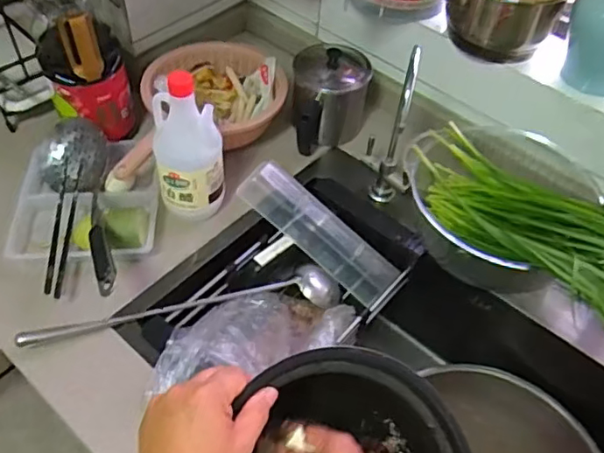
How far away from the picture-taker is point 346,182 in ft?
3.115

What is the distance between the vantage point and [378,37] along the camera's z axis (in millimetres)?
924

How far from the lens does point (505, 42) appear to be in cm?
79.0

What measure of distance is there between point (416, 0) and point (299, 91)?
21.5cm

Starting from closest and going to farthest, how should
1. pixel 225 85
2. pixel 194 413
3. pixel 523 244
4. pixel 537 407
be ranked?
pixel 194 413 < pixel 523 244 < pixel 537 407 < pixel 225 85

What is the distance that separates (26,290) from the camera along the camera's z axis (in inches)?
27.69

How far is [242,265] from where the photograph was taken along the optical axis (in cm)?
78.8

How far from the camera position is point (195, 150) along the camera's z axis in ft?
2.338

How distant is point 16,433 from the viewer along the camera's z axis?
0.850 meters

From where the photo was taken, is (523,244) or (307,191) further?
(307,191)

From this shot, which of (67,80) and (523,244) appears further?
(67,80)

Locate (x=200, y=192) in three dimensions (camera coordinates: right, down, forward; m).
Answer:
(-0.133, -0.044, 0.748)

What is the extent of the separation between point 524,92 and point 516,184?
0.139 metres

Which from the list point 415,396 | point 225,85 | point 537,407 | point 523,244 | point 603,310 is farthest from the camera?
point 225,85

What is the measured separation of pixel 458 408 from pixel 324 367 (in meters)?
0.556

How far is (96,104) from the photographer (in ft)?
2.632

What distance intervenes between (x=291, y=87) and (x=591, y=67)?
42.3 centimetres

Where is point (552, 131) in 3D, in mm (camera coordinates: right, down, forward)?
(353, -134, 800)

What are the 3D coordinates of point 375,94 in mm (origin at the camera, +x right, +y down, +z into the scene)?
(121, -219, 943)

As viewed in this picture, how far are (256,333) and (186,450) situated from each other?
333 millimetres

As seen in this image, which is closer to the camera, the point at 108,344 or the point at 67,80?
the point at 108,344

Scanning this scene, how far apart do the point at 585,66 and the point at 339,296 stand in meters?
0.455

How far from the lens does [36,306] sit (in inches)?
27.57
